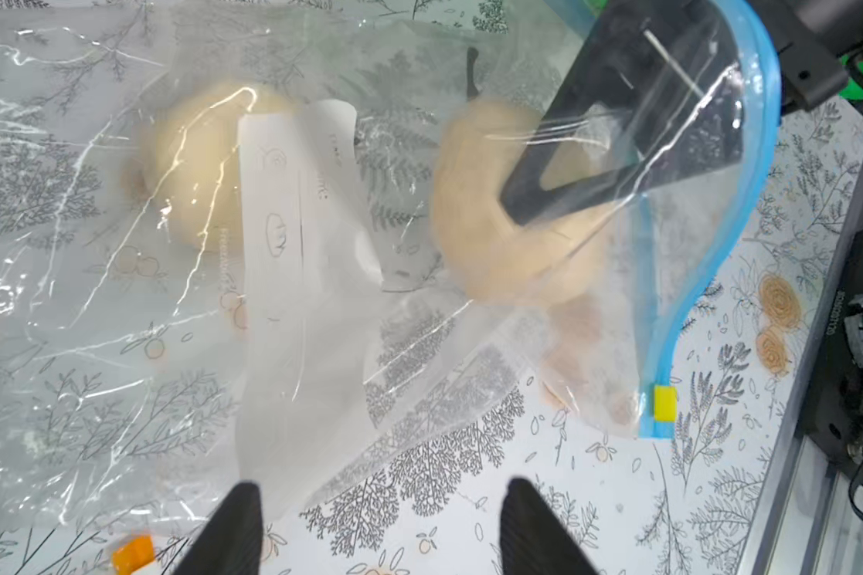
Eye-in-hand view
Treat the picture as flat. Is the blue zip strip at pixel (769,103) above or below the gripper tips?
above
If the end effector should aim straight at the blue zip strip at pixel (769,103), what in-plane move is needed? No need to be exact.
right 11 cm / up 5 cm
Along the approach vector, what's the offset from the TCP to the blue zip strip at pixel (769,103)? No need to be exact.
8 cm
